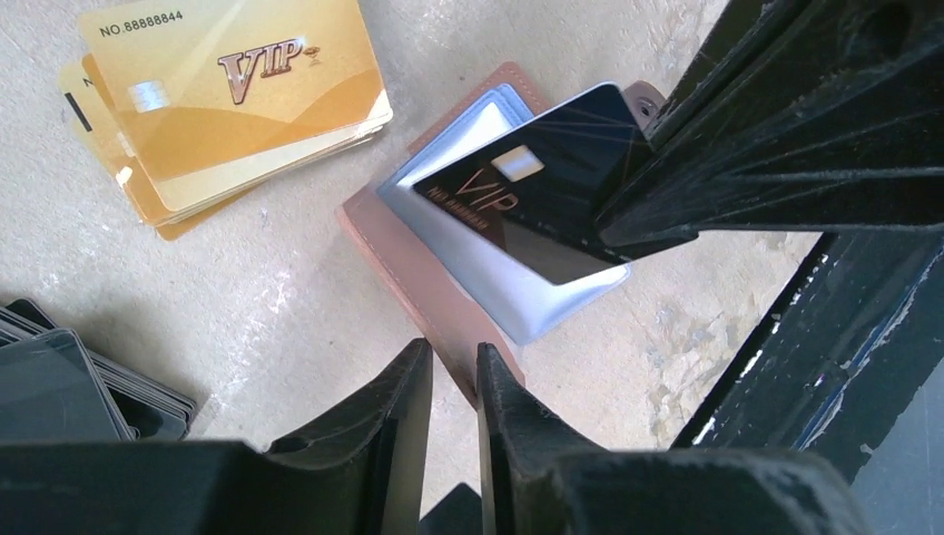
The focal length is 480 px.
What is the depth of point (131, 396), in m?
0.182
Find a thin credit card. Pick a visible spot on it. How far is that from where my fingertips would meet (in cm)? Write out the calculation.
Where the fingertips would meet: pixel (453, 350), depth: about 14.8 cm
Thin credit card: pixel (237, 77), depth: about 16.0 cm
Forward = object depth - fingertip depth = 16.0 - 14.8 = 1.2 cm
Right of the fingertips: about -7.4 cm
Down from the fingertips: about -9.0 cm
Distance = sqrt(forward^2 + right^2 + down^2) = sqrt(1.2^2 + (-7.4)^2 + (-9.0)^2) = 11.7 cm
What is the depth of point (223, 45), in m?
0.158
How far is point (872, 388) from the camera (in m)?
0.279
